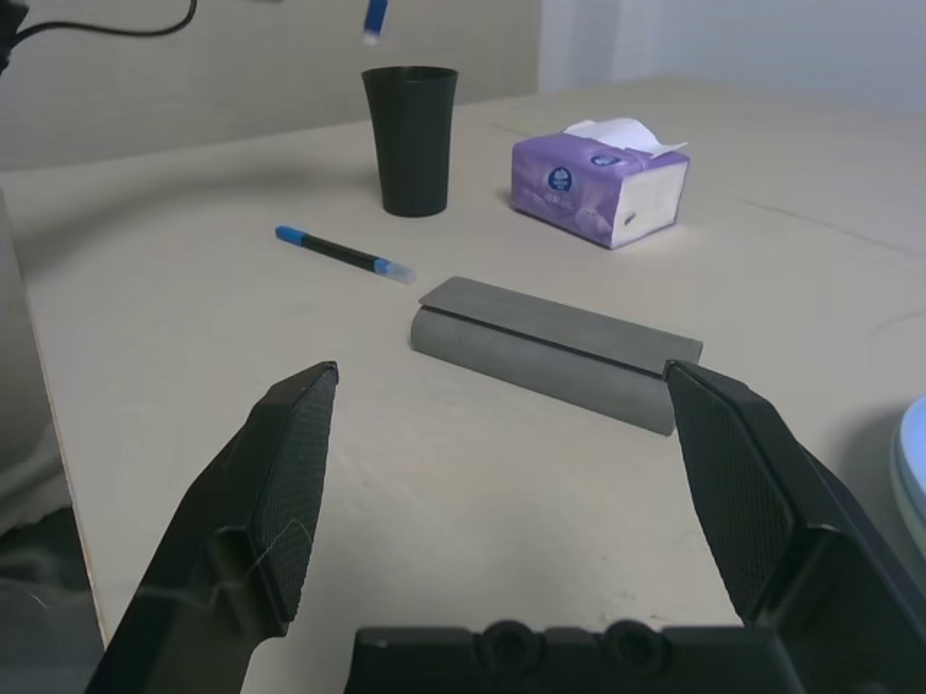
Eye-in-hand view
Edge to edge, the soft tissue wad spans 149 mm.
In camera coordinates, the soft tissue wad has a depth of 452 mm.
The segment joining the black cup located at (410, 100) and the soft tissue wad located at (602, 181) has a length of 168 mm.
The z-distance from the camera to the black cup is 461 mm.
